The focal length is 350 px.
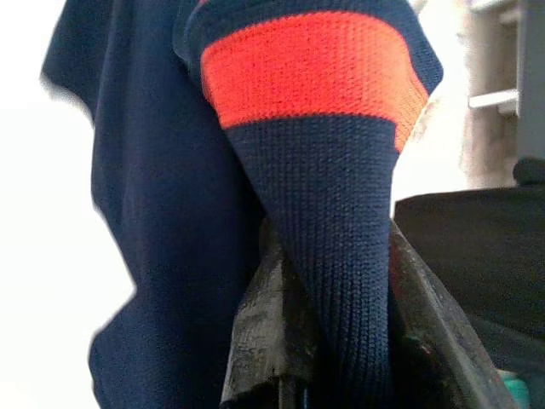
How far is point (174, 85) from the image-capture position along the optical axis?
0.335ft

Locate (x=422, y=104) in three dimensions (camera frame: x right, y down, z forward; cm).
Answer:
(3.5, -2.2, 7.9)

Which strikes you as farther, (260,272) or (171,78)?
(171,78)

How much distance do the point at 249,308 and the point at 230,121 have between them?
3.5cm

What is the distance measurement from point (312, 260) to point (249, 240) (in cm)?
3.5

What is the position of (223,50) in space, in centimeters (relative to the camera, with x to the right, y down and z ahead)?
(-0.9, -2.8, 6.4)

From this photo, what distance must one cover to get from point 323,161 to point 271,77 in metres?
0.02

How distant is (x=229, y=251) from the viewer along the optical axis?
0.09m

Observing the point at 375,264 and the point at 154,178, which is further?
the point at 154,178

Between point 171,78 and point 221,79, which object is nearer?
point 221,79

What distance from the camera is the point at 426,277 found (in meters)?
0.07

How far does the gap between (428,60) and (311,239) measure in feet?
0.16

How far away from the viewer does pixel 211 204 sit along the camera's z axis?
0.09 m

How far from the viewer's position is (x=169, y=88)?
0.10m

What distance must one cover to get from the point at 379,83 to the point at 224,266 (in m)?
0.06

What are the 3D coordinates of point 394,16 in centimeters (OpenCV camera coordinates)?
(2.2, -3.3, 6.0)

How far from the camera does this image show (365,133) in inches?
2.24

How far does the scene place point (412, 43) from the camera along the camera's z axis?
0.07 m

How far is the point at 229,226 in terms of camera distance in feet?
0.30

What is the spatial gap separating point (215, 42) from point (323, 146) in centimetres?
3.0

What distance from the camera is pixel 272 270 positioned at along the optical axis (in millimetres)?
65
